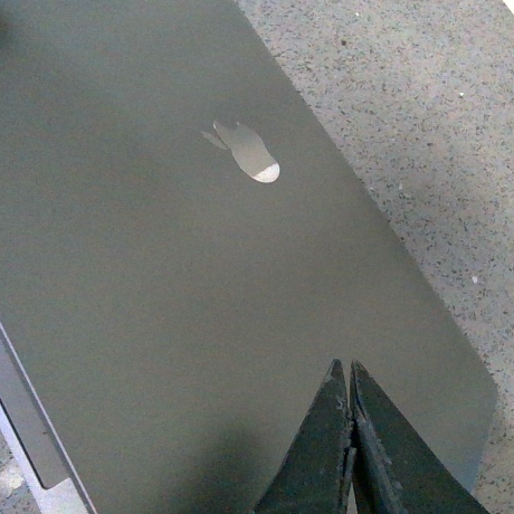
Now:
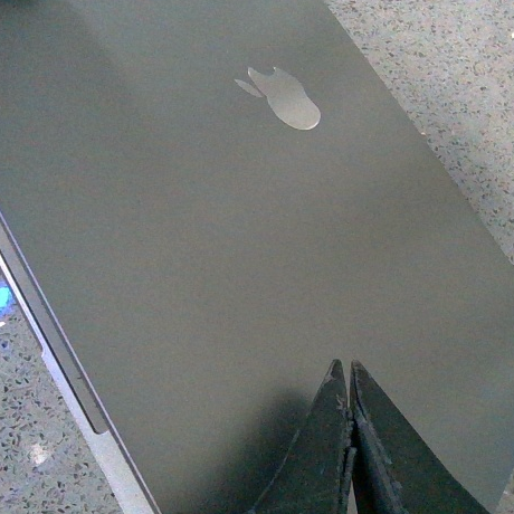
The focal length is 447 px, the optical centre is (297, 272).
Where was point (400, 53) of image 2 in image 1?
[352, 111]
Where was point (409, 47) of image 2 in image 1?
[360, 105]
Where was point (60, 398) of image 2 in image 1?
[11, 452]
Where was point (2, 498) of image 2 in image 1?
out of view
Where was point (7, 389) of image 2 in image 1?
out of view
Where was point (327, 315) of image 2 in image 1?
[248, 389]
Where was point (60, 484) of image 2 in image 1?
out of view
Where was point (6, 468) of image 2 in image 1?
out of view
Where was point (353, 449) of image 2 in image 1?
on the gripper
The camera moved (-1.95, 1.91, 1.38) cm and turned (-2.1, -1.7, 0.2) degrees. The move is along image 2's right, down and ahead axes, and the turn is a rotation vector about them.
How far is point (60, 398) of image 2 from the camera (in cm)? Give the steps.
In image 1: (11, 452)
Lens distortion: small
Without the rotation = (11, 452) rotated by (2.1, 1.7, -0.2) degrees = (34, 431)
Shift in y = 431 − 398 = 33 px
Pixels from centre = 431 − 272 = 159 px
Depth = (focal length × move down − pixels from centre × move ahead) / shift = (447 × 1.91 − 159 × 1.38) / 33 = (853.77 − 219.42) / 33 = 634.35 / 33 = 19.2 cm
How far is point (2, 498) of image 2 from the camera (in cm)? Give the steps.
In image 1: out of view, so can't triangulate
Depth by eye ≈ 17.0 cm
